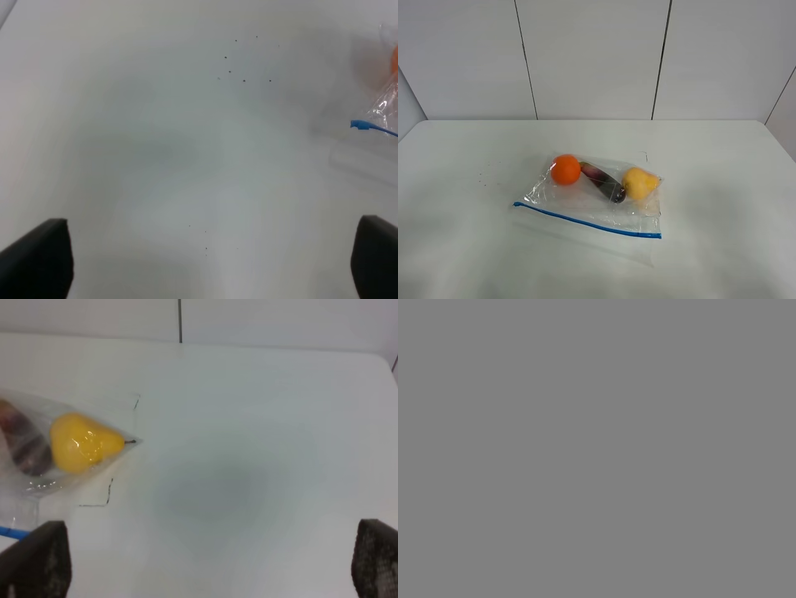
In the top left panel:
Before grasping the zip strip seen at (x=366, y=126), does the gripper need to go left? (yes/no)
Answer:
no
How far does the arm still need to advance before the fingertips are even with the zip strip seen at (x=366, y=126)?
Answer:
31.1 centimetres
